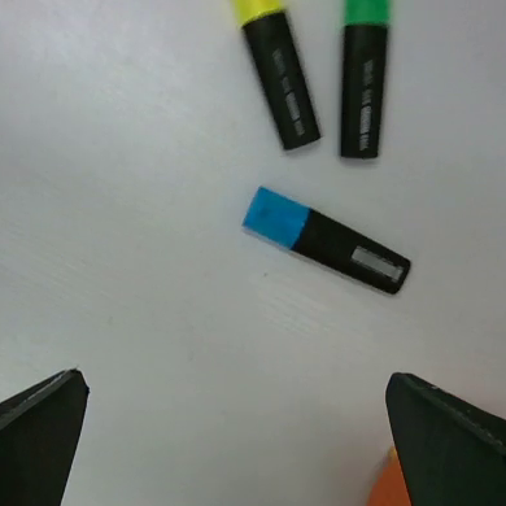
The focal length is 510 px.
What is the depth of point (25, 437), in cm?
10.9
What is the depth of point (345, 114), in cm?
29.9
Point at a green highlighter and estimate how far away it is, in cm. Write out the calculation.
Position in the image: (365, 42)
Opposite edges: (342, 77), (385, 80)
Size in the image = √((385 − 342)² + (80 − 77)²) = 43 px
True size ≈ 2.5 cm
Depth = focal length × true size ÷ size in the image = 510 × 2.5 ÷ 43 = 29.7 cm
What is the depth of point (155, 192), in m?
0.307
